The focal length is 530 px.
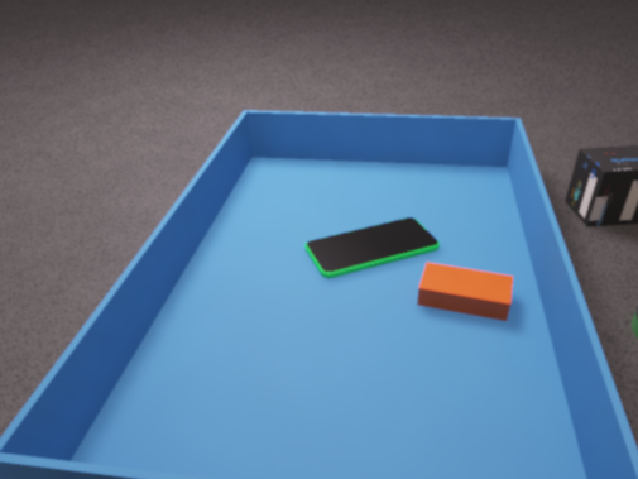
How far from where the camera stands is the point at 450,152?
793 mm

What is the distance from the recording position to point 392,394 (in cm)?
44.4

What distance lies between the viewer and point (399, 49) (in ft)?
4.401

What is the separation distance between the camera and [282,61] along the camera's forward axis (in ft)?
4.246

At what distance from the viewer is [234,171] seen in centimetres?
76.7

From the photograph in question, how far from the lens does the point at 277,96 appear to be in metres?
1.090

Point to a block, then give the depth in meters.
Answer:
(465, 291), 0.520 meters

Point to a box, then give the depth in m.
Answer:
[632, 183], 0.623 m

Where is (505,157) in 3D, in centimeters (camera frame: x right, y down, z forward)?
(27.4, -11.9, 78.3)

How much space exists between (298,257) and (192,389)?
0.214 meters

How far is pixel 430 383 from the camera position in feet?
1.484

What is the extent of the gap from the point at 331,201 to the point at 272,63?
67.2 centimetres

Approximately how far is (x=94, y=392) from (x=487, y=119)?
23.95 inches

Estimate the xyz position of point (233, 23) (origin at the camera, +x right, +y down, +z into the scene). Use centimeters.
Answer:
(-25.4, -63.7, 163.8)

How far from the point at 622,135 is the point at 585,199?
302 mm

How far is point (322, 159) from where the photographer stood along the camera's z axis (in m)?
0.834
